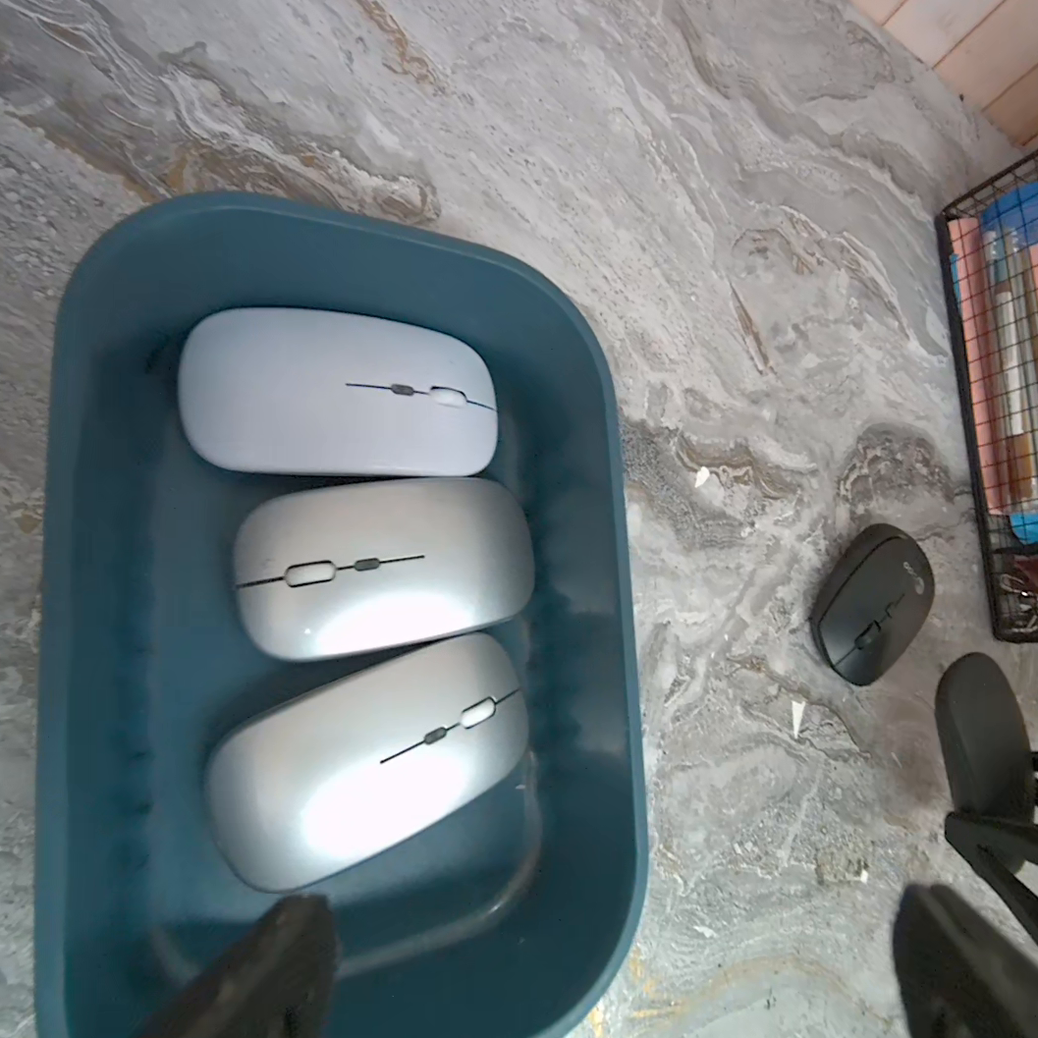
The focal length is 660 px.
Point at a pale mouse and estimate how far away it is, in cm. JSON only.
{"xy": [336, 396], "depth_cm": 23.7}
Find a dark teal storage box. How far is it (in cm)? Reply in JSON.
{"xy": [608, 426], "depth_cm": 24.5}
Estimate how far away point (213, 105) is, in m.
0.25
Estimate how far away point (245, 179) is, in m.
0.26
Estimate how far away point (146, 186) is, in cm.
23.9
